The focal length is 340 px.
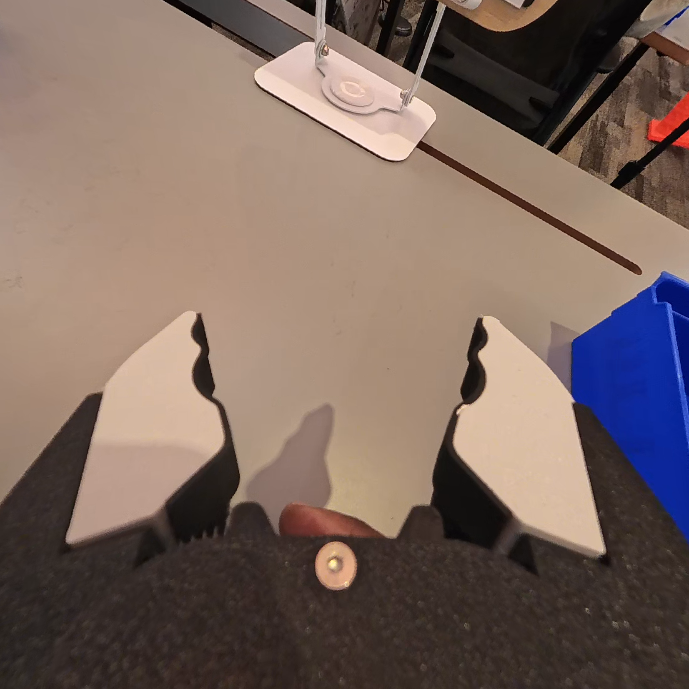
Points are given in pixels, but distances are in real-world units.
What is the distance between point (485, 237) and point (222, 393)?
13.38 inches

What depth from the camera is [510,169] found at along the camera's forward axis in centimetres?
47.6

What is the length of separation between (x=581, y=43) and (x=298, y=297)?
1.117m

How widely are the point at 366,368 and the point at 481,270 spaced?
0.188 meters

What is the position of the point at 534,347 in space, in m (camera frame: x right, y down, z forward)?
(0.192, 0.001, 0.345)

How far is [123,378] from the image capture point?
87 millimetres

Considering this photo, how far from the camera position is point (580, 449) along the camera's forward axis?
73 mm

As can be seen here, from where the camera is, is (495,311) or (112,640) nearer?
(112,640)

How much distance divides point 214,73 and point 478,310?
1.402ft

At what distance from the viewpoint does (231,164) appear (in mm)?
347

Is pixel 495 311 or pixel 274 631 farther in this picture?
pixel 495 311

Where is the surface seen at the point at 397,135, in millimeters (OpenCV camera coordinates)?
(69, -278, 436)

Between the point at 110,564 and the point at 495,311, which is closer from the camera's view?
the point at 110,564

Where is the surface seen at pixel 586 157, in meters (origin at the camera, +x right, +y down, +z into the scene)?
(1.527, -1.190, 2.110)

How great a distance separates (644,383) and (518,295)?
147 mm

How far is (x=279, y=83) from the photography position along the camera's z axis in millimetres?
420

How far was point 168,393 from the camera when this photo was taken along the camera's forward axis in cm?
8.4

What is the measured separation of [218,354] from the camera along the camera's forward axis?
10.22 inches

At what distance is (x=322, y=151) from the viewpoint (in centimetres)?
39.2

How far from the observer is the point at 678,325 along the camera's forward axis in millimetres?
305

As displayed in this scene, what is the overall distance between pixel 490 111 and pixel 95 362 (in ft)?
4.256
